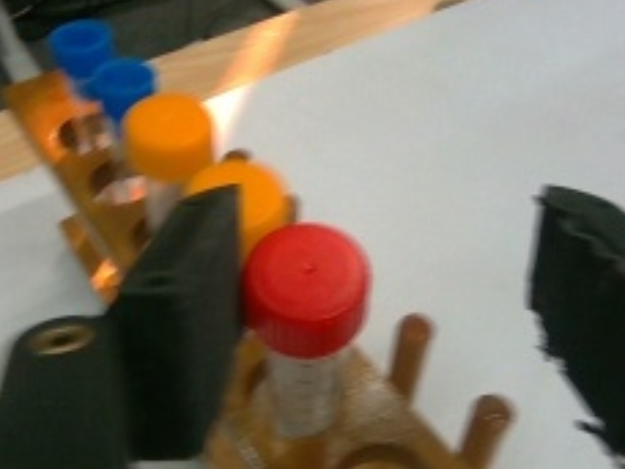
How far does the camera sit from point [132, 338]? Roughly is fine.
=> ~7 cm
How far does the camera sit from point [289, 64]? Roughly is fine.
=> ~43 cm
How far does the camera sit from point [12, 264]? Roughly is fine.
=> ~28 cm
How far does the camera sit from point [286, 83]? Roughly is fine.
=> ~37 cm
